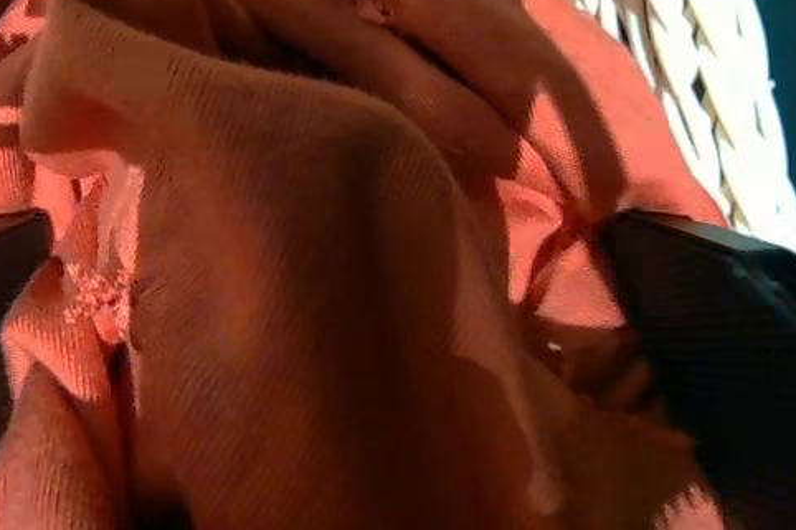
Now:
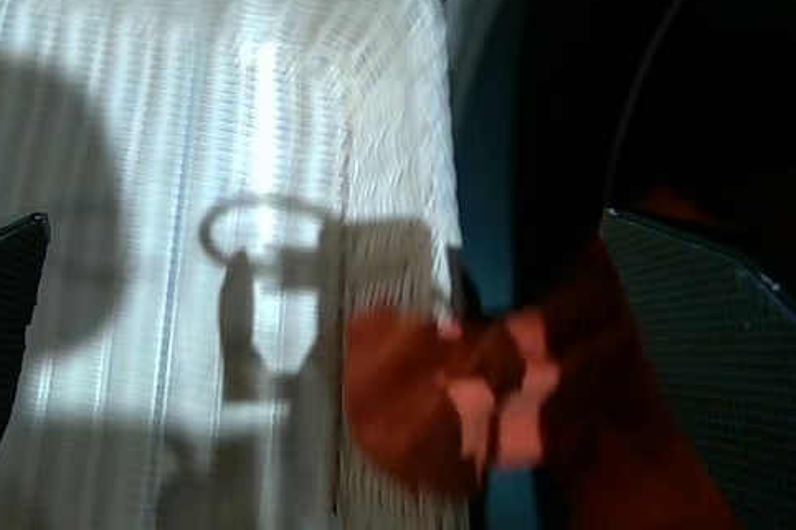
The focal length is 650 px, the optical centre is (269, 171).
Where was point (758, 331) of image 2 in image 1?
on the gripper
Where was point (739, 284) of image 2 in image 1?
on the gripper
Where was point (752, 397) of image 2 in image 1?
on the gripper
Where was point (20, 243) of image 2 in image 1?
on the gripper
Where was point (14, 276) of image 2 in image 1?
on the gripper
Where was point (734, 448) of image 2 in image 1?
on the gripper
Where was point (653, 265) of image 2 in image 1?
on the gripper
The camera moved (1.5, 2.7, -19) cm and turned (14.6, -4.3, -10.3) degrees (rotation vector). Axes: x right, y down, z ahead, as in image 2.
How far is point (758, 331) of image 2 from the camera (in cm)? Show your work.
Match in image 1: it moves with the camera, so can't triangulate
Estimated depth ≈ 7.6 cm
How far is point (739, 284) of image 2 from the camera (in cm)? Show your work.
Match in image 1: it moves with the camera, so can't triangulate
Estimated depth ≈ 7.7 cm
